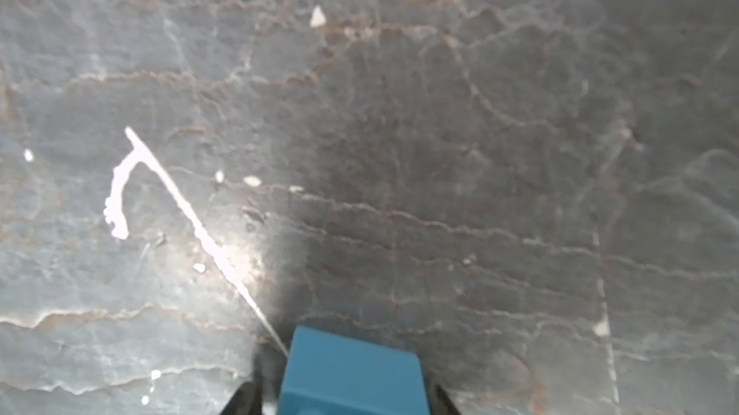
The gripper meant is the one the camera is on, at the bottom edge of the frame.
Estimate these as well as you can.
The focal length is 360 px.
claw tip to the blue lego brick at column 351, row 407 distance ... 20 millimetres
